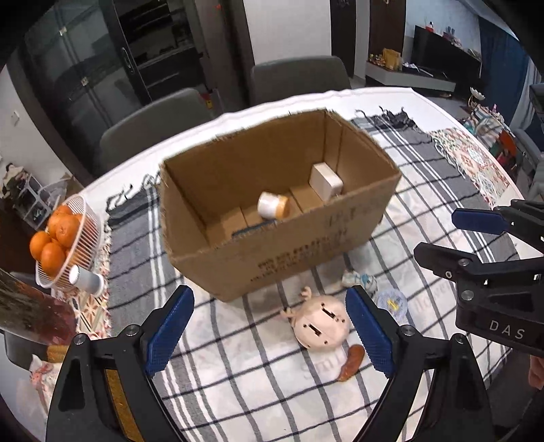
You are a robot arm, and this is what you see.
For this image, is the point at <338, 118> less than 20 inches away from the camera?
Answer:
Yes
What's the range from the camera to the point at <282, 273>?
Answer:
Looks like 10.2 inches.
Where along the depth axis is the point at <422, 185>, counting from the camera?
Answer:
Roughly 13.4 inches.
